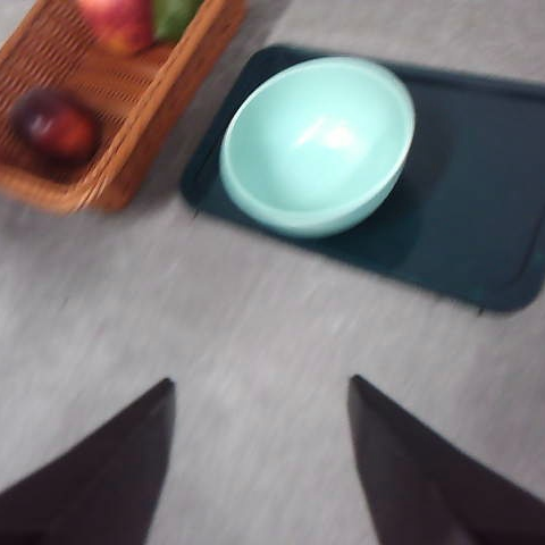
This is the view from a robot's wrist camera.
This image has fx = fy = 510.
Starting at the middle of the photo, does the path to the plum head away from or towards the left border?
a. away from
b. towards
b
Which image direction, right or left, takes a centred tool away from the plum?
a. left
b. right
b
